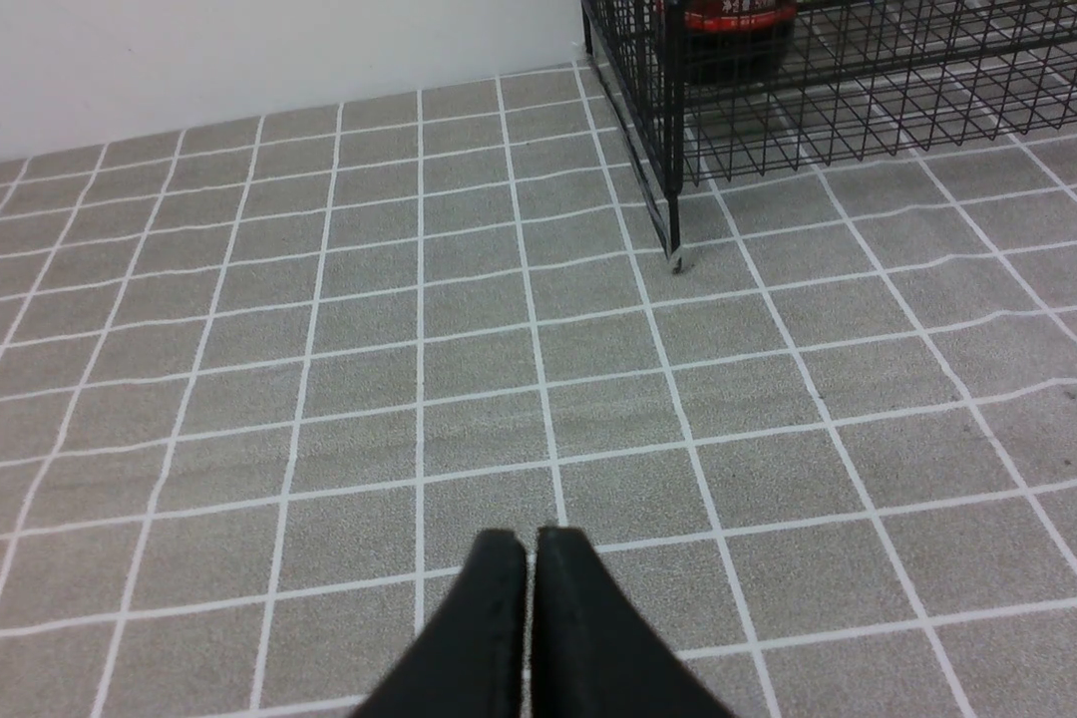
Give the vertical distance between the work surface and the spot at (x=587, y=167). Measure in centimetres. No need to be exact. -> 0
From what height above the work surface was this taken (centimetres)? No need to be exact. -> 24
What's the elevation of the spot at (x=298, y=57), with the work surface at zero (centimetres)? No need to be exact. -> 3
